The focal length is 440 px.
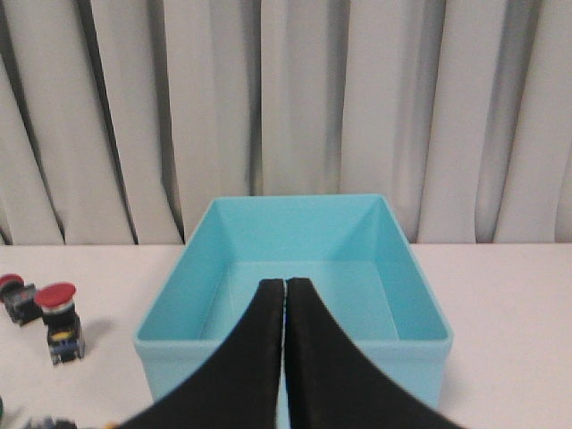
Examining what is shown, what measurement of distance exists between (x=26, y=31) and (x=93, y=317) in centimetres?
36.6

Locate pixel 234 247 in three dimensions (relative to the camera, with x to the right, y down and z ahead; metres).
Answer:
(-0.069, 0.061, 0.621)

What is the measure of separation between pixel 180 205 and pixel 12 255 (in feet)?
0.868

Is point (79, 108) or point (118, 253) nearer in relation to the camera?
point (79, 108)

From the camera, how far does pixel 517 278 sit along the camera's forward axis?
22.92 inches

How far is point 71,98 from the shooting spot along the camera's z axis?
59.4cm

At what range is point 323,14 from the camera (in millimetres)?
551

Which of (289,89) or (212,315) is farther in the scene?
(289,89)

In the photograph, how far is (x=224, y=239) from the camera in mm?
613

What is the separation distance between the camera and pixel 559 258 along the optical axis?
2.055 ft

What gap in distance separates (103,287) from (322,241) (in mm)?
301

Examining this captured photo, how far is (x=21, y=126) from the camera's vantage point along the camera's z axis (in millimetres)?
621

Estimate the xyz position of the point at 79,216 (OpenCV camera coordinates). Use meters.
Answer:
(-0.310, 0.019, 0.672)

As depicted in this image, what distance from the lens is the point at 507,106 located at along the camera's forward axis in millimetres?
597

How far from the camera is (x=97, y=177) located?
64.8 cm

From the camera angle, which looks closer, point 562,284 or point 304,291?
point 304,291

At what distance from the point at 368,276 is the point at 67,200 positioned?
454 millimetres

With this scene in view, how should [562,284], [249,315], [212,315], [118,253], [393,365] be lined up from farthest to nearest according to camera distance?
[118,253] > [562,284] > [212,315] > [393,365] > [249,315]

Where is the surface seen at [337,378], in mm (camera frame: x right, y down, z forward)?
(9, 27, 70)

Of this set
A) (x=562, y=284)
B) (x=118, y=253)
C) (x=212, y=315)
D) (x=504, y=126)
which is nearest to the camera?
(x=212, y=315)

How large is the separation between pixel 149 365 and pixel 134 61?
1.335ft

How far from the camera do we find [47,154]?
2.103 ft

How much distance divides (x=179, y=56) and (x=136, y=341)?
0.377m
